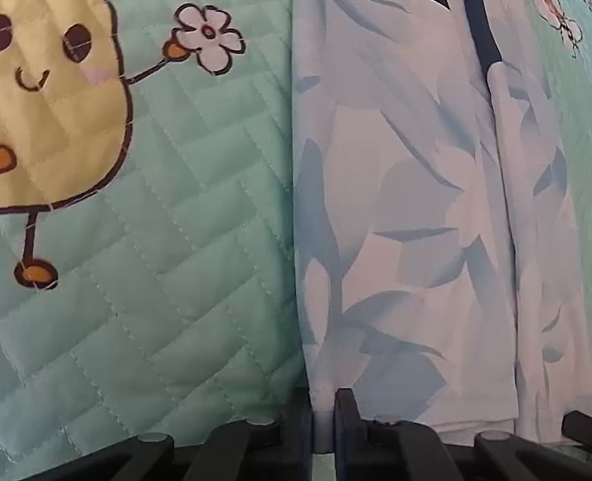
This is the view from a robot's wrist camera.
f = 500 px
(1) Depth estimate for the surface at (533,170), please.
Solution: 0.31 meters
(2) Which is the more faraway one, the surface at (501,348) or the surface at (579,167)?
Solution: the surface at (579,167)
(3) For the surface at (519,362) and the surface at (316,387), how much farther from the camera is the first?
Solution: 0.09 meters
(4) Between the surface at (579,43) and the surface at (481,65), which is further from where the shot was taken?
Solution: the surface at (579,43)
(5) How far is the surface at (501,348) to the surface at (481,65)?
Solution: 0.20 meters
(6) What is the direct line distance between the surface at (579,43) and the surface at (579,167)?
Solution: 0.34 meters
